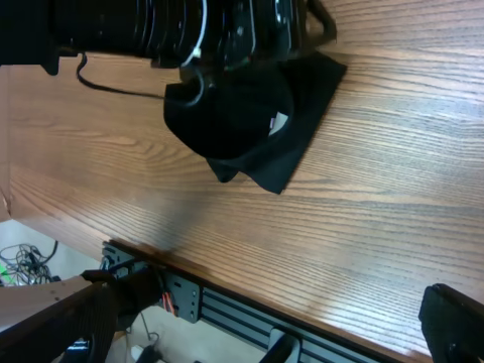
Q1. Is the dark fabric at 221,127 leftward or rightward of the gripper?
A1. left

